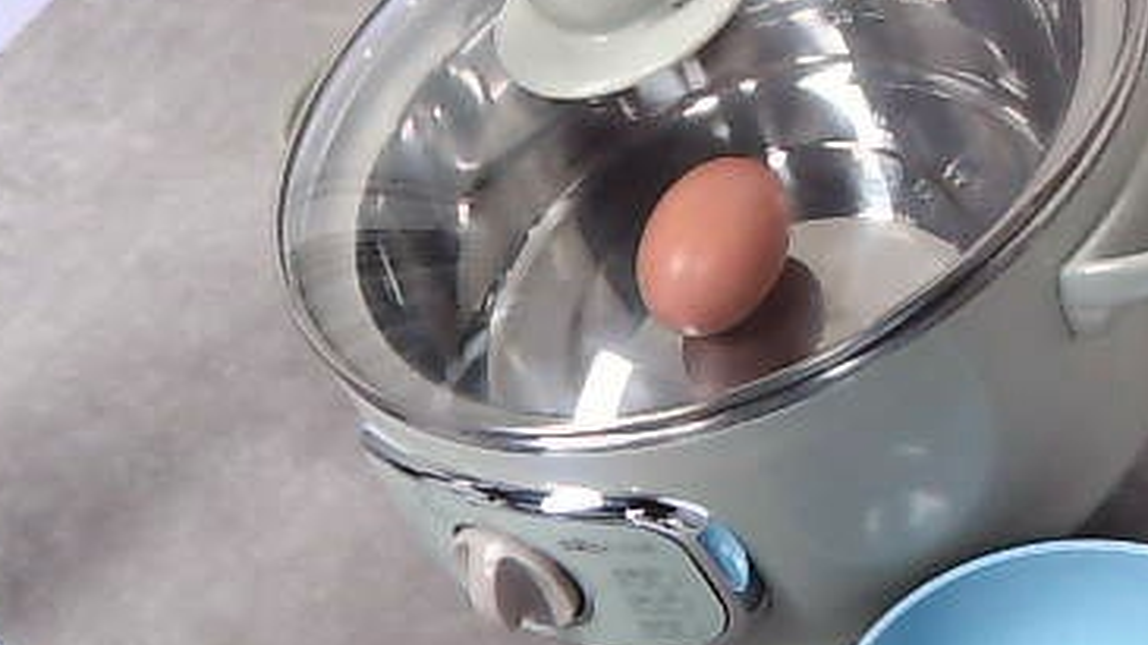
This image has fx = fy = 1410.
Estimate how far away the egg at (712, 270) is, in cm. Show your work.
True size ≈ 5.1 cm
Edges: (712, 162), (712, 335)
Size in the image = 335 − 162 = 173 px
Depth = focal length × true size / size in the image = 1410 × 5.1 / 173 = 41.6 cm
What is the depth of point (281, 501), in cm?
55.6
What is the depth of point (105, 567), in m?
0.577
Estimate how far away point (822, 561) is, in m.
0.353
